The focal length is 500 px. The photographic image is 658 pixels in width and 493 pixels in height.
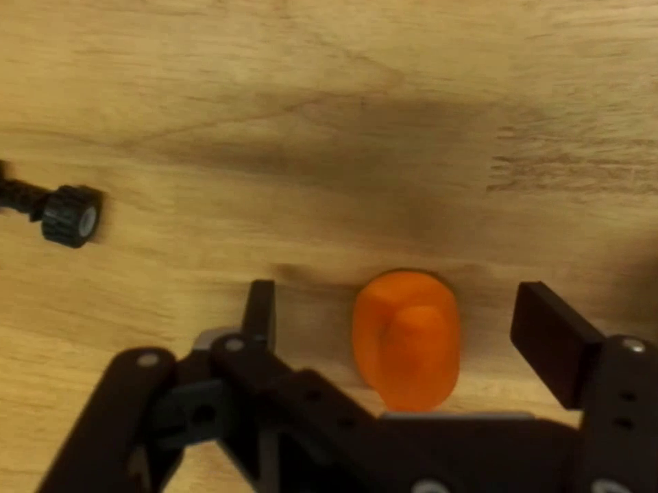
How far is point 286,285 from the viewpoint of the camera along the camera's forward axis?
189mm

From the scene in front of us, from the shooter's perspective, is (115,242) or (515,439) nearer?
(515,439)

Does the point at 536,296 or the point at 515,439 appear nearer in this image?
the point at 515,439

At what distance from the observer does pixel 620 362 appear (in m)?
0.113

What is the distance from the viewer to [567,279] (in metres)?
0.186

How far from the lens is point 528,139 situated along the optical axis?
0.573 feet

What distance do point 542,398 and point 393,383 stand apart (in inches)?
2.62

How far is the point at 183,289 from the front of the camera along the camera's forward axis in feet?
0.627

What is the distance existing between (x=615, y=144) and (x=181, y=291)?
16.2 centimetres

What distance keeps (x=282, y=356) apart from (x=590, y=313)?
0.115 meters

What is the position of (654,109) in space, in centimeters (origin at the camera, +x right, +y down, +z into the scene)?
(10.7, -4.5, 17.2)

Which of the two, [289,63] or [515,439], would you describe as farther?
[289,63]

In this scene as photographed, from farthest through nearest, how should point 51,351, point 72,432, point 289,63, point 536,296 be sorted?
1. point 51,351
2. point 289,63
3. point 536,296
4. point 72,432

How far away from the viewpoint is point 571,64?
0.169 meters

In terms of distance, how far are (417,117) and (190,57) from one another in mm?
81

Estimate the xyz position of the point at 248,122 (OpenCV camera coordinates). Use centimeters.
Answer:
(-2.8, -4.4, 17.6)

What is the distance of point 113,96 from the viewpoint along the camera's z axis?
175 millimetres

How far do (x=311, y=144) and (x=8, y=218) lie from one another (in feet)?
0.392

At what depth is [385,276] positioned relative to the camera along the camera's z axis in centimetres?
18.1

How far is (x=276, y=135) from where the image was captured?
176 mm

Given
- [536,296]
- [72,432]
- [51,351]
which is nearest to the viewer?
[72,432]

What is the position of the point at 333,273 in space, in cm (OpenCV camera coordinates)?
(0.1, 1.0, 18.8)

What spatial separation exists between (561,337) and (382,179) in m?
0.077
